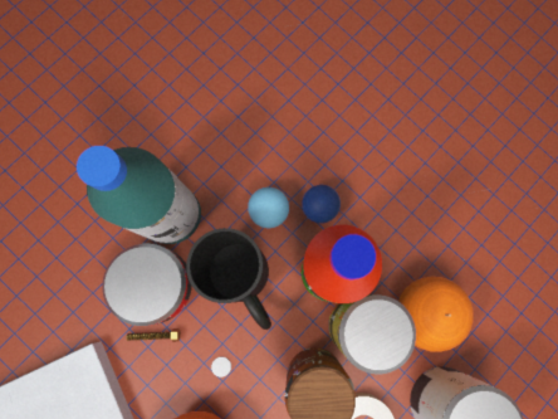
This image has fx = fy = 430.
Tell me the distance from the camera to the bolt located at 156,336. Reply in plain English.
Its depth is about 0.46 m.
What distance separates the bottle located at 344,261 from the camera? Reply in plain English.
The depth is 0.28 m.
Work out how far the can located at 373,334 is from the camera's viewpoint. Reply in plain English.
0.35 m, roughly.
